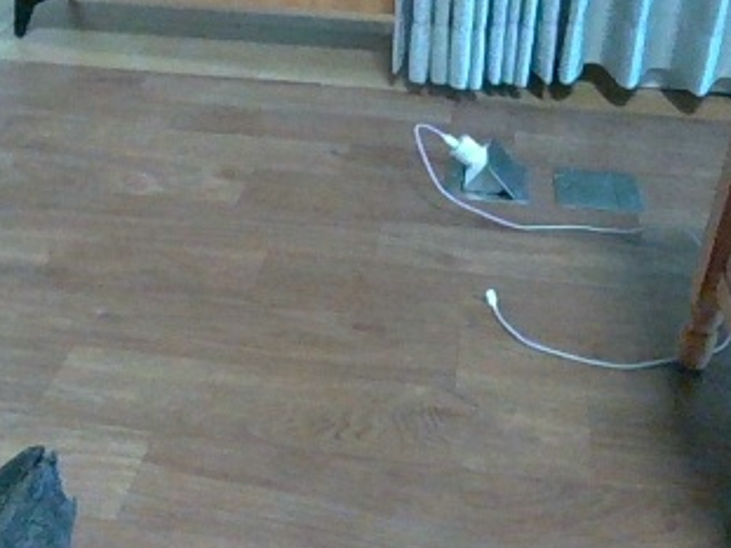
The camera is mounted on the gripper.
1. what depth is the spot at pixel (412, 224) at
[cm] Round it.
130
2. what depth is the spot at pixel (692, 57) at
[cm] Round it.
170
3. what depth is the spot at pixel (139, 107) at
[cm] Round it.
159
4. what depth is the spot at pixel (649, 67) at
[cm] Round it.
172
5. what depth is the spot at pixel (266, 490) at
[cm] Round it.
87
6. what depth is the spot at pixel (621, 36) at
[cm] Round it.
167
